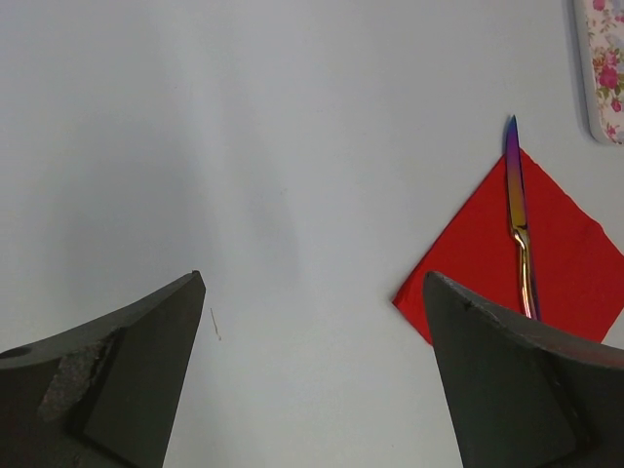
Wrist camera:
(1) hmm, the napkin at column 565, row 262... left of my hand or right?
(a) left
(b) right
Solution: b
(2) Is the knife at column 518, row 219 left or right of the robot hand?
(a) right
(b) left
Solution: a
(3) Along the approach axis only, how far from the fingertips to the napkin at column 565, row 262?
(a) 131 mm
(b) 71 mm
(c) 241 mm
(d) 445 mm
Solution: a
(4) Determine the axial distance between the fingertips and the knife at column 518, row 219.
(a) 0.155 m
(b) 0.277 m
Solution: a
